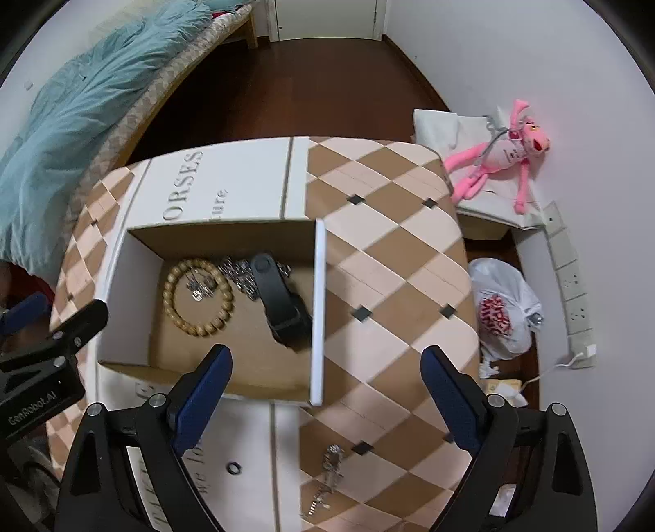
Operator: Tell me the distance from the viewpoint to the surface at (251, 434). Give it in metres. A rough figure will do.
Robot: 0.18 m or so.
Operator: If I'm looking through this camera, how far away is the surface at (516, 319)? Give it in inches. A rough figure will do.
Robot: 18 in.
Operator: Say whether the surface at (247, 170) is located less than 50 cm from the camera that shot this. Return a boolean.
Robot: True
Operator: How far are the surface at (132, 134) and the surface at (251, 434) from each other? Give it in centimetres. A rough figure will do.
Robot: ~67 cm
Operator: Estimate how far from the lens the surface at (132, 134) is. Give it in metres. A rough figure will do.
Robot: Depth: 0.40 m.
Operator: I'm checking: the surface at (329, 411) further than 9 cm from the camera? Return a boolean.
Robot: True
